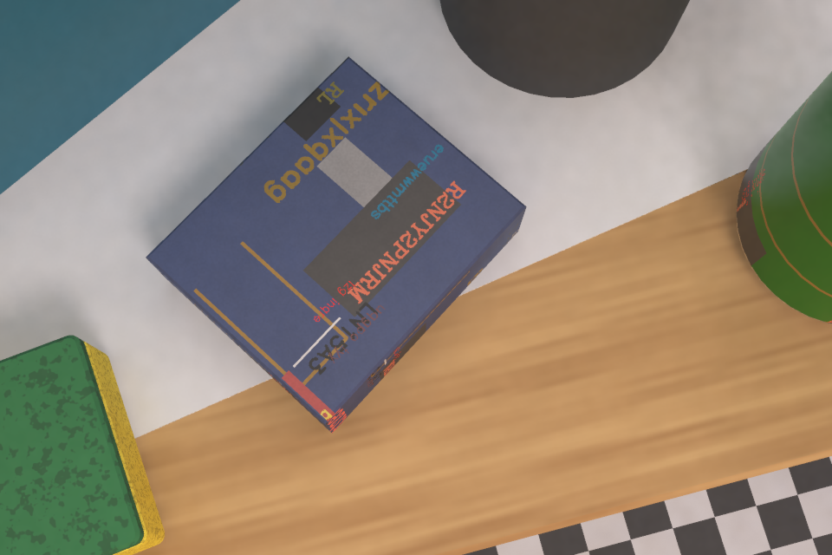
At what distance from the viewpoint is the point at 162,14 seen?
31.1 cm

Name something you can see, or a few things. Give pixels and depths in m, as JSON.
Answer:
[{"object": "box", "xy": [339, 242], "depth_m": 0.290}]

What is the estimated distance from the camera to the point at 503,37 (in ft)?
0.993

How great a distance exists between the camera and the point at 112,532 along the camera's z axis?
26.6cm

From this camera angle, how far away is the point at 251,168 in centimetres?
29.5

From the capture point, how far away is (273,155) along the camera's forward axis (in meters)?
0.296

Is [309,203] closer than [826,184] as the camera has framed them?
No

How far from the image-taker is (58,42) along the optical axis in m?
0.284

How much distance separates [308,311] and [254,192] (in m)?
0.039

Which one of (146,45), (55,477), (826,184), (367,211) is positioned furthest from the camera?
(146,45)

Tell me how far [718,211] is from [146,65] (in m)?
0.188

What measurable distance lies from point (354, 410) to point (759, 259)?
0.129m

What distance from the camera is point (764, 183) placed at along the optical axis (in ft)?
0.946

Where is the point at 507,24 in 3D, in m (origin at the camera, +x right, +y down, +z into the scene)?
(0.027, -0.073, 0.295)

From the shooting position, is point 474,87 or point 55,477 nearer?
point 55,477

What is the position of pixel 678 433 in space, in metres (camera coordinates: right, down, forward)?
(0.078, 0.046, 0.303)

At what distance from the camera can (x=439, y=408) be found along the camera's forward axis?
0.305 metres

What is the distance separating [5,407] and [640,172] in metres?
0.201
